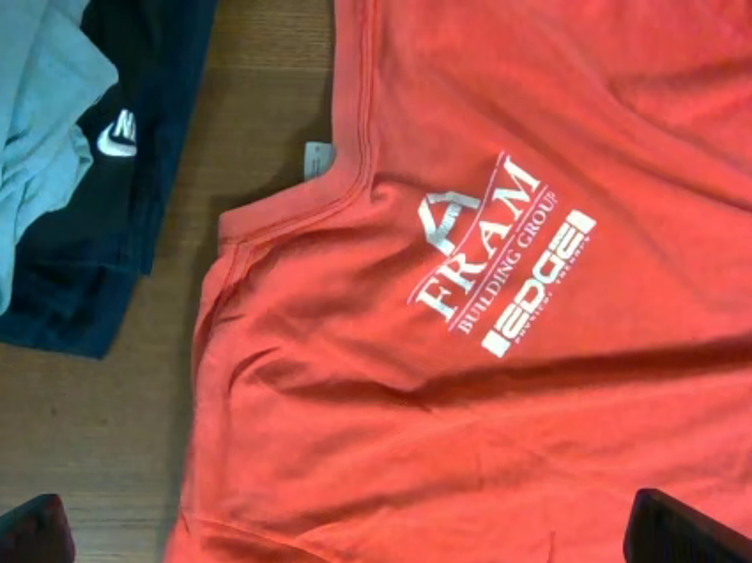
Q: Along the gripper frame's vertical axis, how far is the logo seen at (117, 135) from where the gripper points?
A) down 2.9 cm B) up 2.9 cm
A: B
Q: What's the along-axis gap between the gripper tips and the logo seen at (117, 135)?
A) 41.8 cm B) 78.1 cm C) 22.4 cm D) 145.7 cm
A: C
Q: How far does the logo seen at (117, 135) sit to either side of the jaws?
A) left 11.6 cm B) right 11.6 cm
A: A
